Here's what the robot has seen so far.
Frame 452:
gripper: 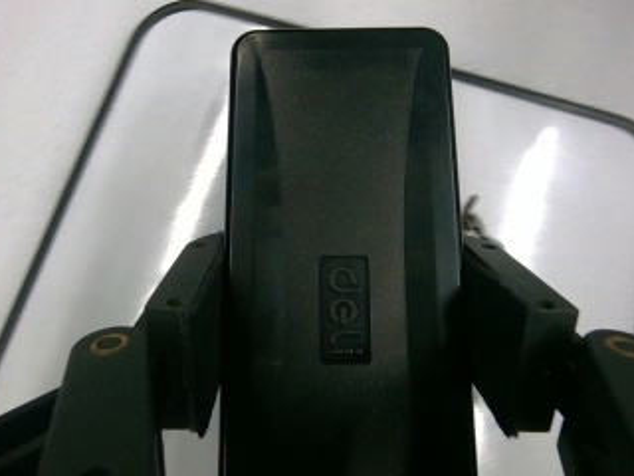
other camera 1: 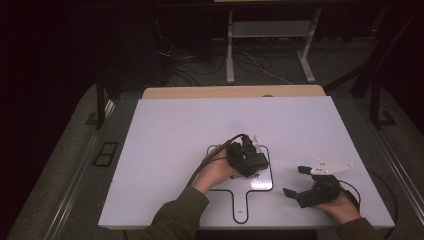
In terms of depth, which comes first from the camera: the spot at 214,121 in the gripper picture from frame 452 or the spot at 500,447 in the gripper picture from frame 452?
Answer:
the spot at 500,447 in the gripper picture from frame 452
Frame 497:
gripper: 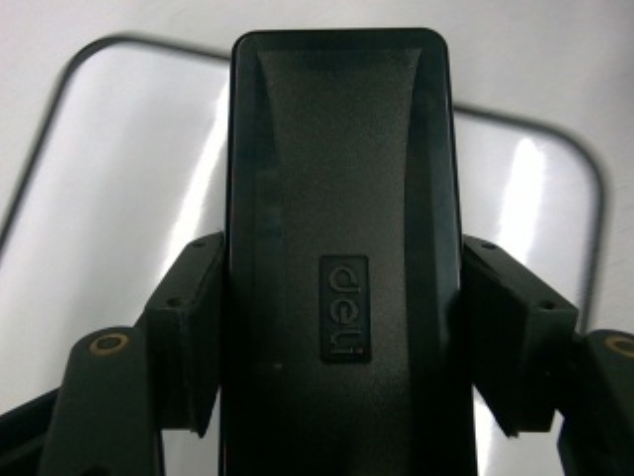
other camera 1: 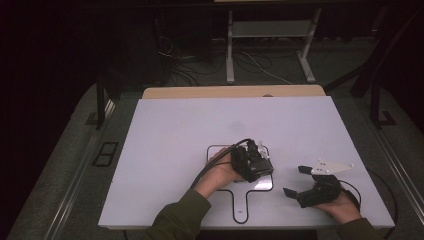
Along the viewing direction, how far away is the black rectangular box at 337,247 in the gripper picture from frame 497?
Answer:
~8 cm
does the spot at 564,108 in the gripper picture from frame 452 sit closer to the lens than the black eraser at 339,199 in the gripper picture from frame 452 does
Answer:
no
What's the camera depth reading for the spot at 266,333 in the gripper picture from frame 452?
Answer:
~8 cm
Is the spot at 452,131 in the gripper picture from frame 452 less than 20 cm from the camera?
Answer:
yes
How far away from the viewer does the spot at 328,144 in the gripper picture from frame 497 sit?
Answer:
~9 cm
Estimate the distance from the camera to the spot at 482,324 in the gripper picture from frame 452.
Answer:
~8 cm
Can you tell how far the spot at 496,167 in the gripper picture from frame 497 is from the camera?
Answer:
~12 cm
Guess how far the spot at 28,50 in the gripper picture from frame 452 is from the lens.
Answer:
~14 cm
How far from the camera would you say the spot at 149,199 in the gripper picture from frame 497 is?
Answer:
~13 cm
